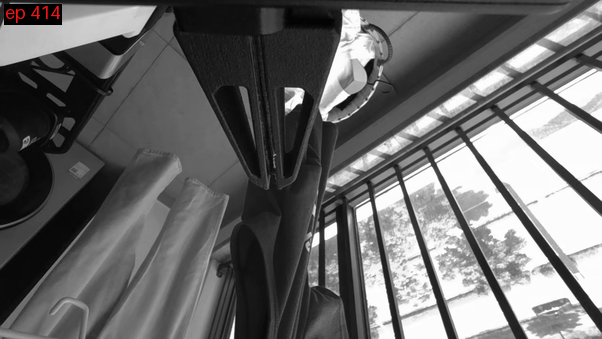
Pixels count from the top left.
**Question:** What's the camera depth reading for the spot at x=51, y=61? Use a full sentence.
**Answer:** Along the camera's viewing axis, the spot at x=51, y=61 is 49.0 centimeters out.

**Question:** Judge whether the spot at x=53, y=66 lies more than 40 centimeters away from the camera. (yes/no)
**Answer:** yes

